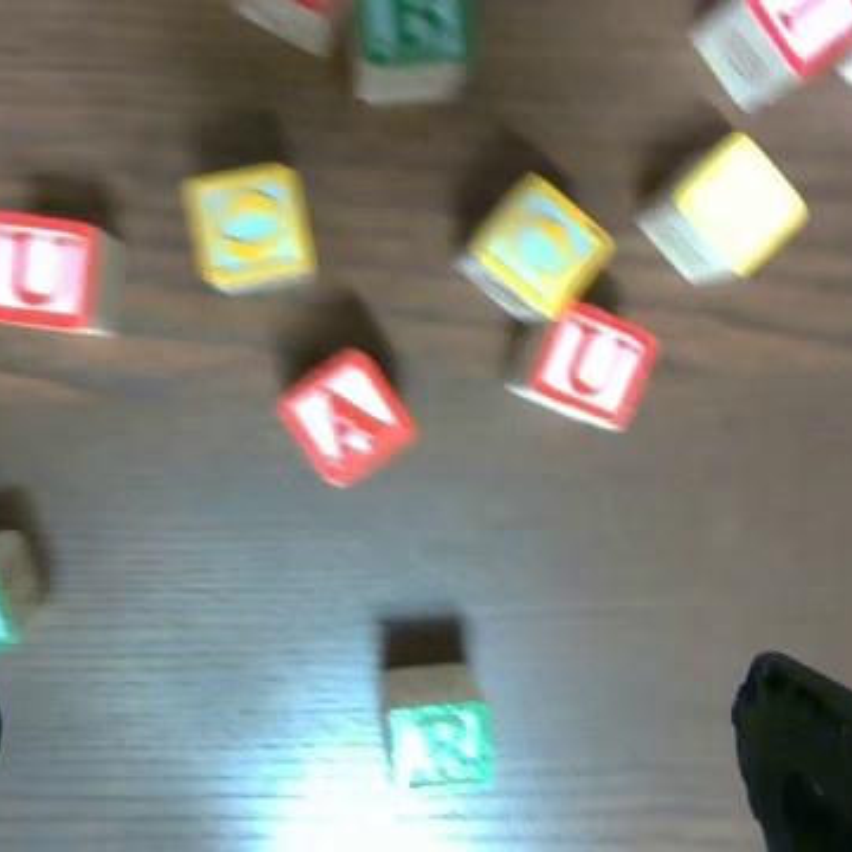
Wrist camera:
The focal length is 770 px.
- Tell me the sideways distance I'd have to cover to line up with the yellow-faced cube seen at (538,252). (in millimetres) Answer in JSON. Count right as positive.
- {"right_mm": 52}
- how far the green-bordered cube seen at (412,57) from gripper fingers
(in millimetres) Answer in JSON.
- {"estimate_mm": 183}
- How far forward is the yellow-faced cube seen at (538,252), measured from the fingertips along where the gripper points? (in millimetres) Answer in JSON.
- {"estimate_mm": 150}
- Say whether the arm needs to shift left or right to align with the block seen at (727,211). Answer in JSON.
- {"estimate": "right"}
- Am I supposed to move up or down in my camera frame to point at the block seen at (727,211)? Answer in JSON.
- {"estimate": "up"}
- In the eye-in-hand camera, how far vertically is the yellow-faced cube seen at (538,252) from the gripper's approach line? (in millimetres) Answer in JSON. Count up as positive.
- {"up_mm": 20}
